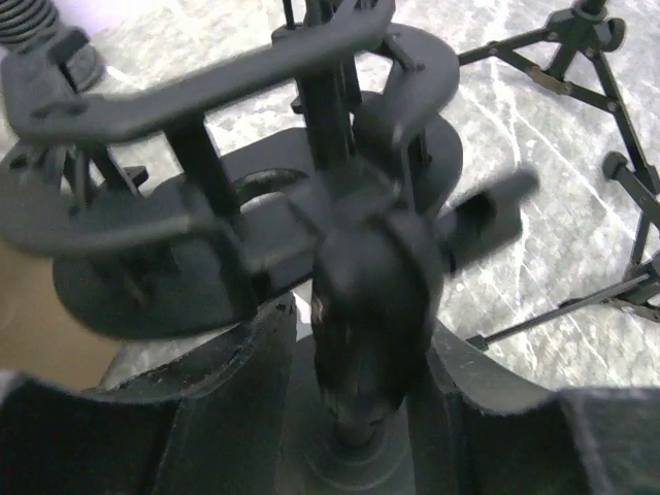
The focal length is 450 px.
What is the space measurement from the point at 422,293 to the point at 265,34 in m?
0.35

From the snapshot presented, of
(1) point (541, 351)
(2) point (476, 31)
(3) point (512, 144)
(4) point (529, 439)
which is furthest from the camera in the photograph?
(2) point (476, 31)

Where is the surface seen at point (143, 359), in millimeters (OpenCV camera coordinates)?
(-99, 60, 246)

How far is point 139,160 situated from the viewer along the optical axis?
1.017ft

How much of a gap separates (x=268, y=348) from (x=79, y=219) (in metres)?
0.05

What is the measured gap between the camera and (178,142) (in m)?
0.09

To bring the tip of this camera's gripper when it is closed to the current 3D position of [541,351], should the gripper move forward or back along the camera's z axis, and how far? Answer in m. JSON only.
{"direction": "forward", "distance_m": 0.095}

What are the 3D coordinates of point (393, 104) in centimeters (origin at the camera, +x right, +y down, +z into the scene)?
(1.4, -3.2, 9.8)

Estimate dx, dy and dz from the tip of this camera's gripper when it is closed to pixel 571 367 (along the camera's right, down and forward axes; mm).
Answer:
(130, 49, 90)

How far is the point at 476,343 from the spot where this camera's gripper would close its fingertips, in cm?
11.3

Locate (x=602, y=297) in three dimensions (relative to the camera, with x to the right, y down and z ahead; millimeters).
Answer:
(138, 25, 213)

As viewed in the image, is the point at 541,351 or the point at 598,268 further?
the point at 598,268

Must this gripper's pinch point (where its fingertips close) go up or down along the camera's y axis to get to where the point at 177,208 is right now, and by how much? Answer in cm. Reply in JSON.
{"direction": "up", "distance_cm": 2.6}

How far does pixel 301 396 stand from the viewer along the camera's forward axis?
21.8 cm

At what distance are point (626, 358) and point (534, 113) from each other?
189 mm

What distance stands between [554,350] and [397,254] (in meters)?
0.20

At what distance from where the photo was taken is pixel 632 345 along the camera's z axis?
24.4 cm

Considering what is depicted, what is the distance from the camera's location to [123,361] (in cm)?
24.6

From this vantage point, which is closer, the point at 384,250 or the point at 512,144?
the point at 384,250

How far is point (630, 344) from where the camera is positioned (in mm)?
244

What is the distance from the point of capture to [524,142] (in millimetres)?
316

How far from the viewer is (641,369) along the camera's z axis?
0.24 metres

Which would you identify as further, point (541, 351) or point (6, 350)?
point (541, 351)

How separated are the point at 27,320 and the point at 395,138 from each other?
0.15m

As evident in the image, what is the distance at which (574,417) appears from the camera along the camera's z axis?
0.104ft

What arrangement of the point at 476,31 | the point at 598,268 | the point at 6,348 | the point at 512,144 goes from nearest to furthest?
the point at 6,348 → the point at 598,268 → the point at 512,144 → the point at 476,31

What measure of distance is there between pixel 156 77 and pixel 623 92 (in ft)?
1.21
